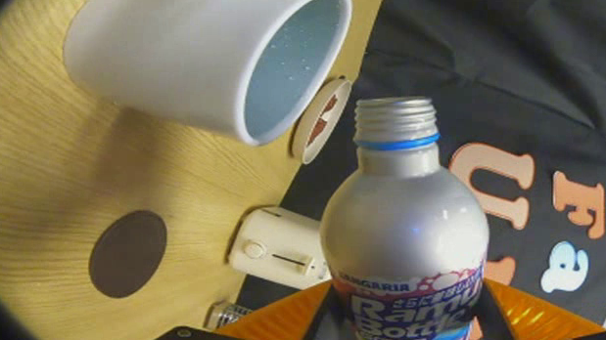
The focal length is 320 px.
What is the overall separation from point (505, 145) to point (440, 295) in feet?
2.671

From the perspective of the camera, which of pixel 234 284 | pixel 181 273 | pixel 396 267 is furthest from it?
pixel 234 284

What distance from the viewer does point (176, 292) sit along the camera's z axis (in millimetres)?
330

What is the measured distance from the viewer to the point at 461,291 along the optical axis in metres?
0.098

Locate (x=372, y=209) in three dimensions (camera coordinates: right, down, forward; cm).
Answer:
(2.2, 1.5, 10.0)

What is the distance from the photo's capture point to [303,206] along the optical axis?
0.716 m

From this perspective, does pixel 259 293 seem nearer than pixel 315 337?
No

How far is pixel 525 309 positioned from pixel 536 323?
12 mm

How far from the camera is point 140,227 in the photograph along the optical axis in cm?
21.7

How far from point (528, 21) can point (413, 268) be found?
75.8 centimetres

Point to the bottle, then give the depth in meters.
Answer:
(403, 236), 0.093 meters

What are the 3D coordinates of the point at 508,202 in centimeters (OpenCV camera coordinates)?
(52.3, 10.1, 70.1)

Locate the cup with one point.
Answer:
(208,56)

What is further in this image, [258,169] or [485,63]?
[485,63]

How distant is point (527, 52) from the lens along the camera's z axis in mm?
599

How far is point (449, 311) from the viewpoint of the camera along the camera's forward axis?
3.98 inches

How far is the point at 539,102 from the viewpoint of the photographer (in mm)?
714

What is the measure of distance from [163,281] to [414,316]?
10.86 inches

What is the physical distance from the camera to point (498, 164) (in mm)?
726
